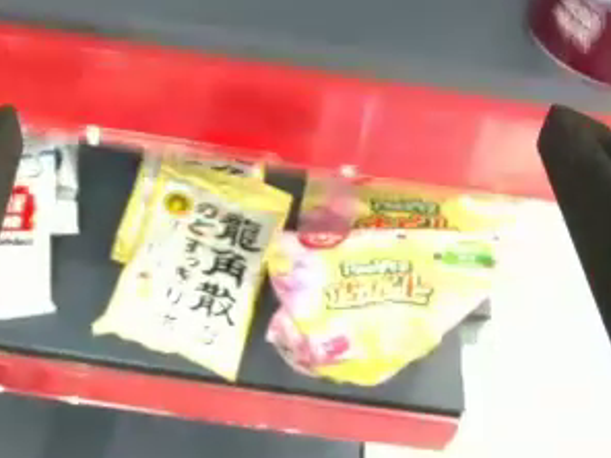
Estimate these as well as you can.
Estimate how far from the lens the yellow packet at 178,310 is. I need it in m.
0.602 meters

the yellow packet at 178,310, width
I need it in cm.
11.8 centimeters

